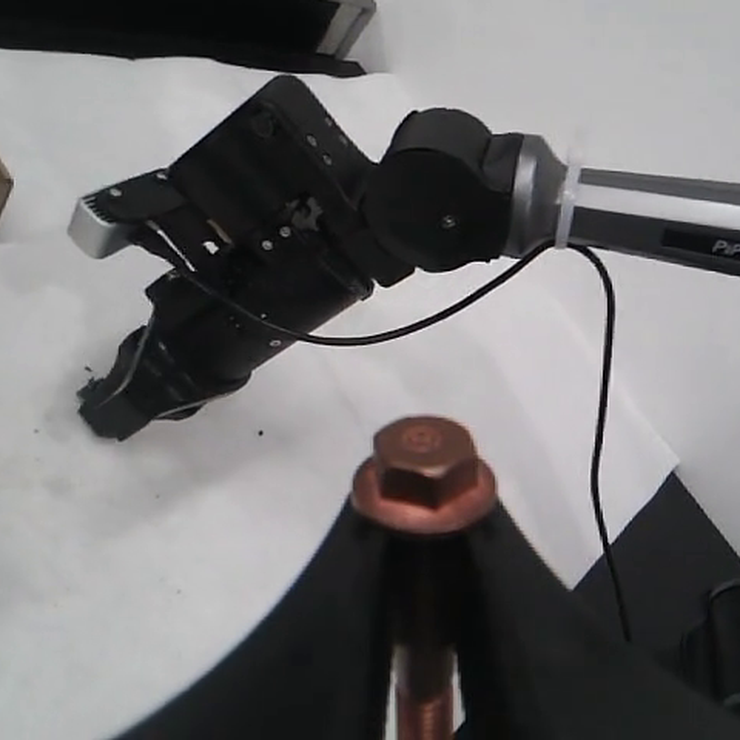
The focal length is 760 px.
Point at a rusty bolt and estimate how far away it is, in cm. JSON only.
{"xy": [427, 484], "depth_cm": 9.6}
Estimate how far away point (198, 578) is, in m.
0.438
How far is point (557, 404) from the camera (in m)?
0.776
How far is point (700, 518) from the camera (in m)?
0.825
